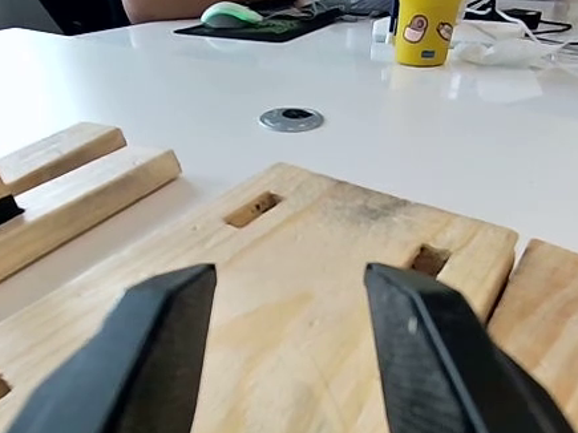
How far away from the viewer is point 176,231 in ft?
0.606

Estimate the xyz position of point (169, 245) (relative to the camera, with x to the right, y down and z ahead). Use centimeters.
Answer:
(-5.3, 1.3, 17.5)

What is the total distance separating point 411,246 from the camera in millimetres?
172

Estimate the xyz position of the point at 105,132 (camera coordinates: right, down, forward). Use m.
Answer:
(-0.130, -0.059, 0.292)

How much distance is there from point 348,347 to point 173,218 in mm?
145

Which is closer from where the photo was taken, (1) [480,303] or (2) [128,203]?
(1) [480,303]

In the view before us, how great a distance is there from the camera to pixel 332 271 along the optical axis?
15.9cm

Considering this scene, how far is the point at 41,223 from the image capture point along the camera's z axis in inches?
8.05

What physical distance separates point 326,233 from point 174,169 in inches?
5.45

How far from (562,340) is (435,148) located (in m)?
0.211

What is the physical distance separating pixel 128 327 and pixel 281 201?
0.149 meters

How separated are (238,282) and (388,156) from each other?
0.637ft

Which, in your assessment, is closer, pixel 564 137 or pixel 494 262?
pixel 494 262

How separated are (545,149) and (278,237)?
0.807ft

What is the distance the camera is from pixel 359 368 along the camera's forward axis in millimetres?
119

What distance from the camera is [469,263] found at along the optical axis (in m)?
0.162

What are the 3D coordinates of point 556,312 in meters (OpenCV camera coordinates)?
(0.095, 0.035, 0.144)

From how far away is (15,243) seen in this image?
19.3 centimetres

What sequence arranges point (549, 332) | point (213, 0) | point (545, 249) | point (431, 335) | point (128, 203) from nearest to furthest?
1. point (431, 335)
2. point (549, 332)
3. point (545, 249)
4. point (128, 203)
5. point (213, 0)

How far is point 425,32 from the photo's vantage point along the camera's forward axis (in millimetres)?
535

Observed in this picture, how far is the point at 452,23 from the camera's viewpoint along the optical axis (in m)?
0.539

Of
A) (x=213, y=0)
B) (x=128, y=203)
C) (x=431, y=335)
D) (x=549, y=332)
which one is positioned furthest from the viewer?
(x=213, y=0)

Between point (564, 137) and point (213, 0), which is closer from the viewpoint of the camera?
point (564, 137)
